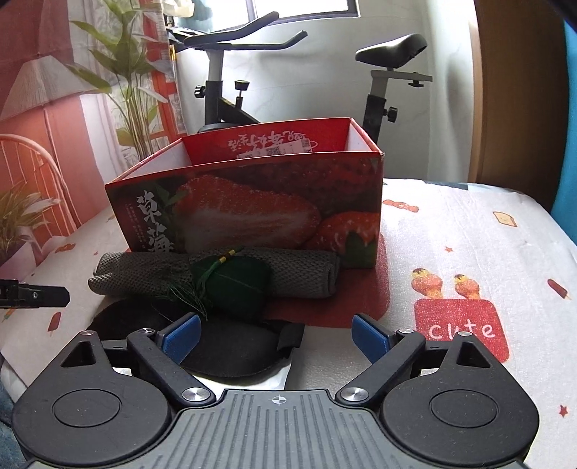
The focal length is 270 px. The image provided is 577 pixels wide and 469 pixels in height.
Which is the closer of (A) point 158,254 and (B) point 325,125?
(A) point 158,254

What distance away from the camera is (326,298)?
0.262m

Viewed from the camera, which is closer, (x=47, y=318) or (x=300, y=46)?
(x=47, y=318)

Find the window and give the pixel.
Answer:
(299,7)

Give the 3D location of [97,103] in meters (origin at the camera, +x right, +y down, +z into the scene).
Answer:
(-0.458, -0.383, 0.504)

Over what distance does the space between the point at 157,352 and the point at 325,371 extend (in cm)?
15.7

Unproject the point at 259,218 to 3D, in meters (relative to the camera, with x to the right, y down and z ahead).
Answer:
(-0.015, -0.033, 0.267)

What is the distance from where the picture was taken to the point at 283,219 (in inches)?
10.38

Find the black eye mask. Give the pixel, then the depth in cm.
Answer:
(230, 352), 21.3 cm

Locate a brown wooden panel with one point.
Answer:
(515, 94)

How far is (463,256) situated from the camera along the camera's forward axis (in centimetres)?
27.3

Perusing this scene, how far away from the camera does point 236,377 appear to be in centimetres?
19.4

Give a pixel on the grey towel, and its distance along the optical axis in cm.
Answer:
[296, 276], 24.7 cm

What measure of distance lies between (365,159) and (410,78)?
28.32 inches

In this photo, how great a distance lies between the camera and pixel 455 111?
1.921 feet

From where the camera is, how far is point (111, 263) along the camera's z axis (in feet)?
0.984

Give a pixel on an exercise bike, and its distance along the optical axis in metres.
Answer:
(214, 101), 0.890 metres

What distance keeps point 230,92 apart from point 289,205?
1096 millimetres

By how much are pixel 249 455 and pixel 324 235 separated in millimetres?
241

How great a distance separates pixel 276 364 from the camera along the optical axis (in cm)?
20.4

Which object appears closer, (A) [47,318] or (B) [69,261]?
(A) [47,318]

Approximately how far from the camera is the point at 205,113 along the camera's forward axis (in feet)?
3.049

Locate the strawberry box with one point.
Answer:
[252,205]
